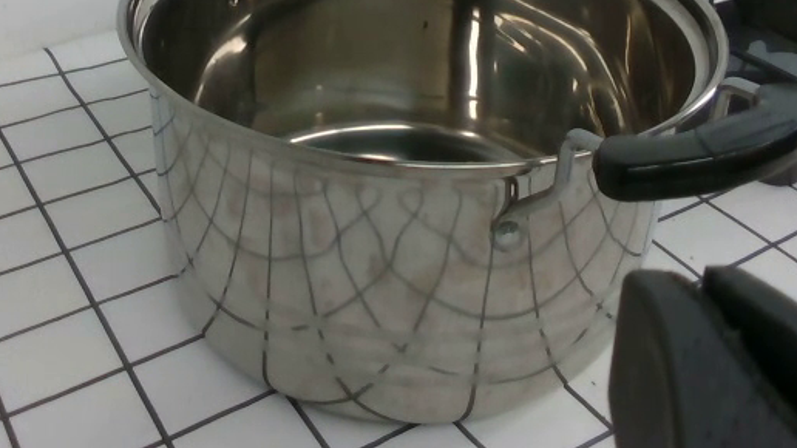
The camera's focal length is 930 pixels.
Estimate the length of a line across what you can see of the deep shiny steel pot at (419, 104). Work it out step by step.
True span ≈ 20.4 cm
Opposite edges: (162, 212), (718, 85)
Span in pixels = √((718 − 162)² + (212 − 85)²) = 570 px
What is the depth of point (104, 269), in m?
0.420
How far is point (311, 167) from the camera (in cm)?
28.3
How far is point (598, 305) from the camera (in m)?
0.339
